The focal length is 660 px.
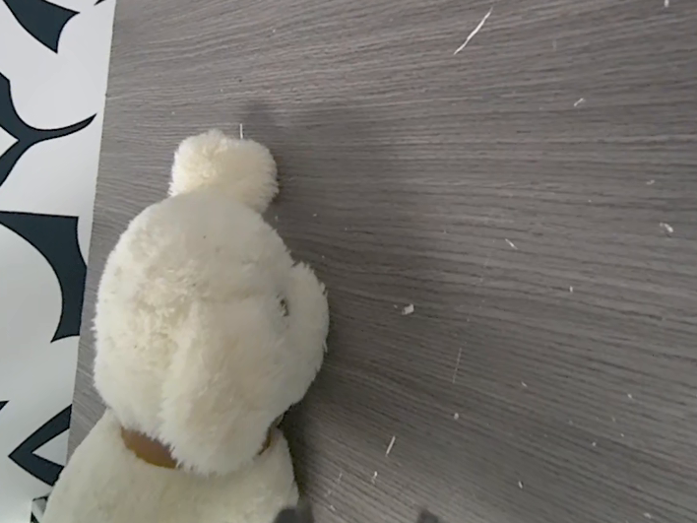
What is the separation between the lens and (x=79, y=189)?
65.7cm

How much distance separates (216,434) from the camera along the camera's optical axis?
0.888 feet

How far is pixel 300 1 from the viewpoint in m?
0.38

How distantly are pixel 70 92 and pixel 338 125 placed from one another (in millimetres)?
401

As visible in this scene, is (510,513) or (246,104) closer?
(510,513)

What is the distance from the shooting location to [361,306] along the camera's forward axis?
12.89 inches

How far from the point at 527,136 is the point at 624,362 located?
85 mm

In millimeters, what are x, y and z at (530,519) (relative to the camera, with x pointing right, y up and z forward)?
(67, -86, 252)

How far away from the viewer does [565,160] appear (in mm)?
240

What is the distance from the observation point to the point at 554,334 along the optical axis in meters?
0.24

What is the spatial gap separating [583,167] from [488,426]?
102 millimetres

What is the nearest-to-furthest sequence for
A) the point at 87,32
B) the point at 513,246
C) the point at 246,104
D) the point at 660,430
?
the point at 660,430 < the point at 513,246 < the point at 246,104 < the point at 87,32

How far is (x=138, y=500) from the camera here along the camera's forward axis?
30.4 centimetres

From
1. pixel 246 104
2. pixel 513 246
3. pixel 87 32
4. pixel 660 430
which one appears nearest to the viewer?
pixel 660 430

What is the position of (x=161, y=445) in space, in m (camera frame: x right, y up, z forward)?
(-0.080, -0.072, 0.305)

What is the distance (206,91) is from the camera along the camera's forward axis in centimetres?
46.1

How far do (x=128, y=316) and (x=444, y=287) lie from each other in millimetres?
132

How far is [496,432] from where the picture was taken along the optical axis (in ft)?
0.87

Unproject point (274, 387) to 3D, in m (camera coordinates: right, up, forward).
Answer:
(-0.030, -0.047, 0.285)

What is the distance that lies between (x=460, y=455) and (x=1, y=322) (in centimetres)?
50.4

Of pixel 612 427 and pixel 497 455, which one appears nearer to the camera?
pixel 612 427

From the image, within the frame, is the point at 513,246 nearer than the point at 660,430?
No

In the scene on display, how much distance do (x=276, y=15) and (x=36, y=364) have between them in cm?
42.7
